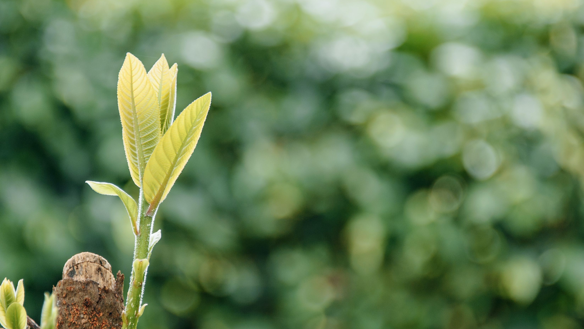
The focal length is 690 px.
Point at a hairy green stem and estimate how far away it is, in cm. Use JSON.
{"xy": [136, 279], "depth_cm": 26.8}
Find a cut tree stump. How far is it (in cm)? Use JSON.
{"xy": [88, 313], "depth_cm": 28.9}
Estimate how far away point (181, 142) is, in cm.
26.9
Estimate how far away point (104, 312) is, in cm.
29.2
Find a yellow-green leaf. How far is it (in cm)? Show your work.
Location: (136, 115)
Edge pixels: (131, 54), (140, 185)
Apparent size = sqrt((140 - 131)^2 + (185 - 54)^2) = 131 px
Physical size ≈ 5.3 cm
Depth = focal length * physical size / apparent size = 690 * 5.3 / 131 = 27.9 cm
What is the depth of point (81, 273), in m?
0.291
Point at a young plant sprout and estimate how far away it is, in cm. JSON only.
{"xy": [151, 164], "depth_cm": 26.8}
